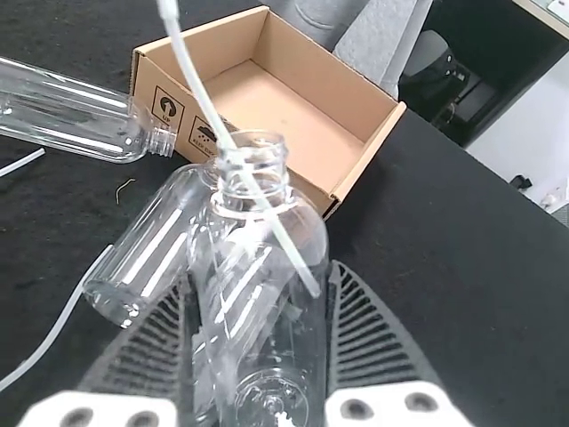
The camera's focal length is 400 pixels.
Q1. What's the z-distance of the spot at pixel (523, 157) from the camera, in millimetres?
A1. ~1423 mm.

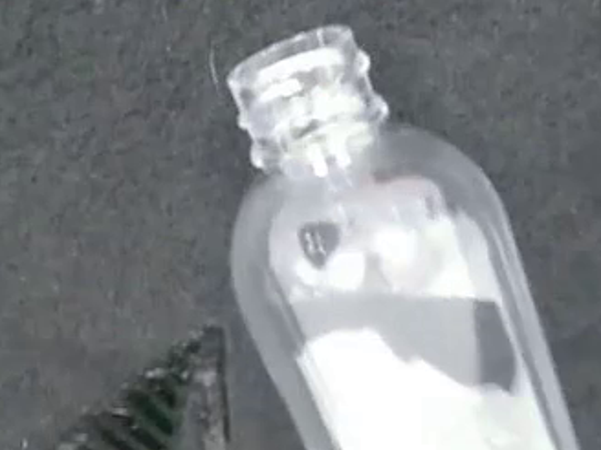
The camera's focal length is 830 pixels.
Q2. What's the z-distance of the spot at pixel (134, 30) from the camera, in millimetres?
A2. ~133 mm.

